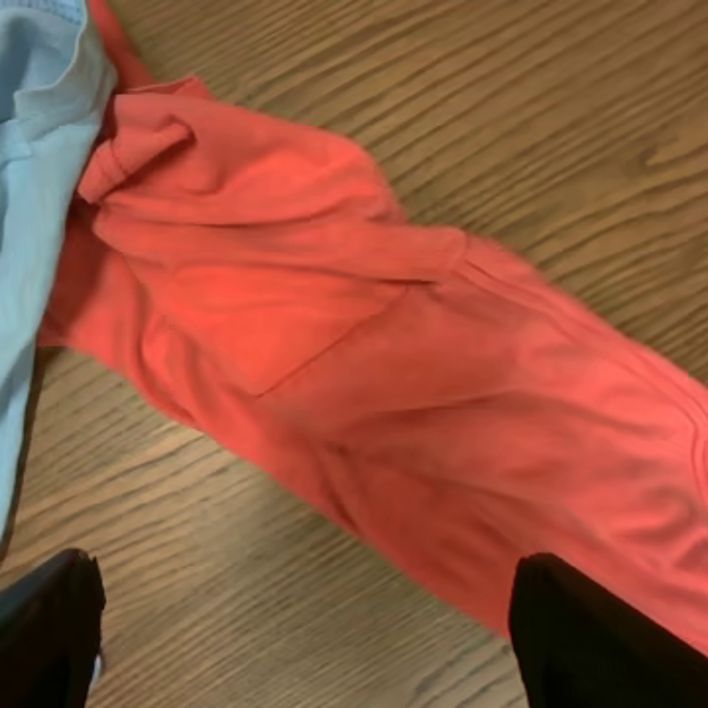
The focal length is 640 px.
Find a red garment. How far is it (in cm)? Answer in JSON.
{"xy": [335, 333], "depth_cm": 29.6}
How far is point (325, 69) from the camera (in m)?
0.306
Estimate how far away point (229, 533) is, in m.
0.301
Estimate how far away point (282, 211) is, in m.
0.285
